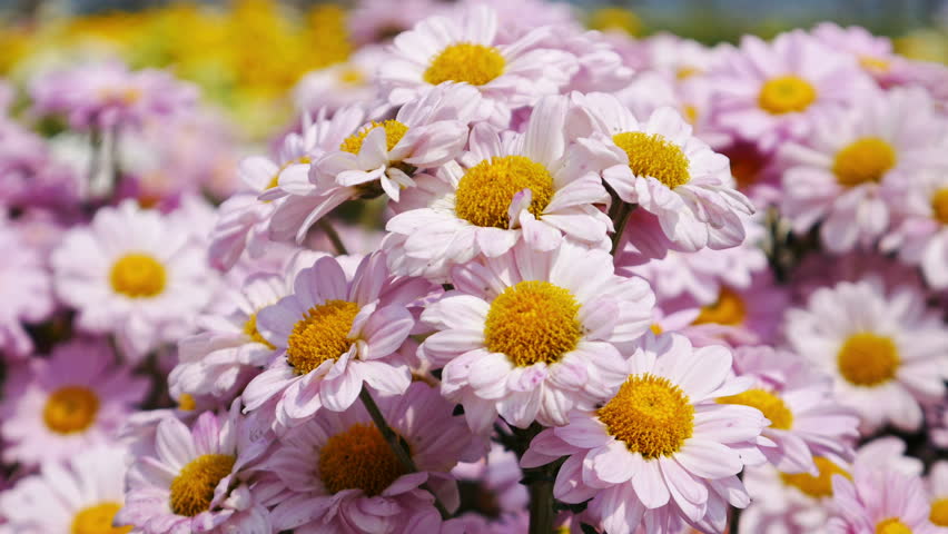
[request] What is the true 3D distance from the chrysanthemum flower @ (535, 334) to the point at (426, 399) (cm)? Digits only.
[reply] 4.5
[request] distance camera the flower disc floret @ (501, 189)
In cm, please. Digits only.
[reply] 26.3
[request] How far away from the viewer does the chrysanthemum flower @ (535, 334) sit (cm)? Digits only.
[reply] 24.9
